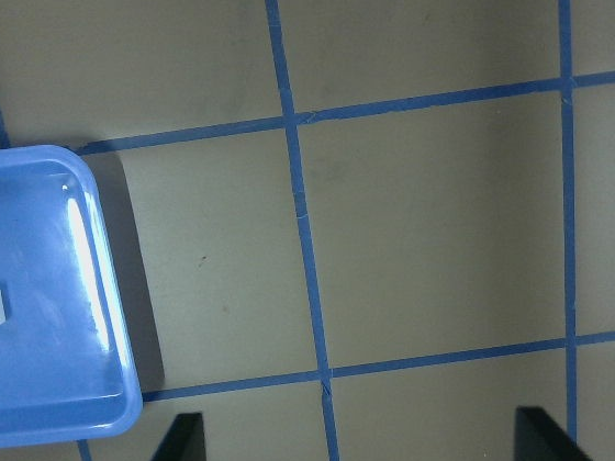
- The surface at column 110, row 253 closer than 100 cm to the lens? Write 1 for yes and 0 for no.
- 1
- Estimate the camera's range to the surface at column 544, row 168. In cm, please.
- about 44.7 cm
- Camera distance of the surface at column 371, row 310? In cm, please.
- about 47.6 cm
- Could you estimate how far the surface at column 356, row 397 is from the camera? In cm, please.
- about 49.5 cm
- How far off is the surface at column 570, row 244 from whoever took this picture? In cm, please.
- about 46.2 cm
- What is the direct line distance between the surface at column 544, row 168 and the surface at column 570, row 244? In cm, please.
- about 7.6 cm
